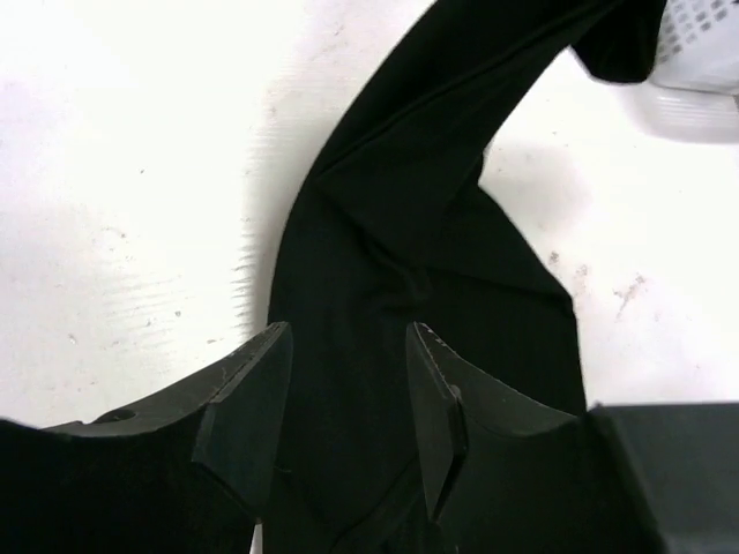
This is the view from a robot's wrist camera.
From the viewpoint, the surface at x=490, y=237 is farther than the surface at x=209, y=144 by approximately 6cm.
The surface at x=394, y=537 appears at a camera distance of 23cm.
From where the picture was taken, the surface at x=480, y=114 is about 23cm away.
